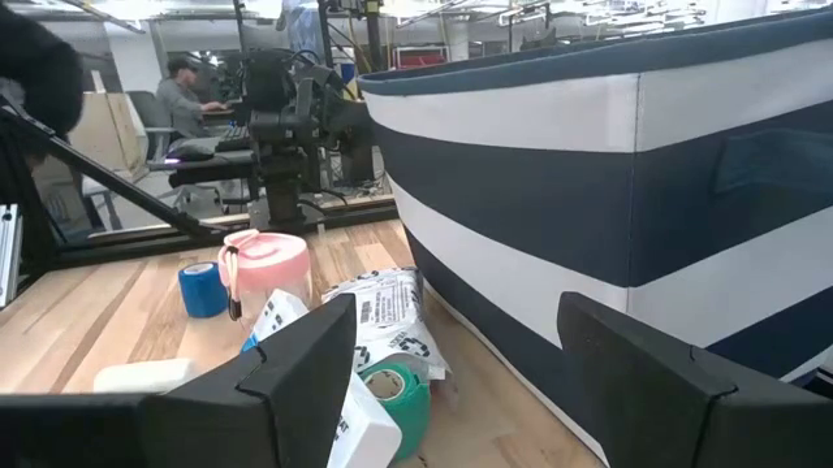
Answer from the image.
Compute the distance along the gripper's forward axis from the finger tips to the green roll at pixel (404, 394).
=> Roughly 13.1 cm ahead of the tips.
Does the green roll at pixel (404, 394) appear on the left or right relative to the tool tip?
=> The green roll at pixel (404, 394)? left.
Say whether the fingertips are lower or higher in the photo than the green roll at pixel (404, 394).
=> In the photo, the fingertips appear higher than the green roll at pixel (404, 394).
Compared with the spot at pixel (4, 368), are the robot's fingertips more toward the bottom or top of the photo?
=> The robot's fingertips are nearer the top of the photo than the spot at pixel (4, 368).
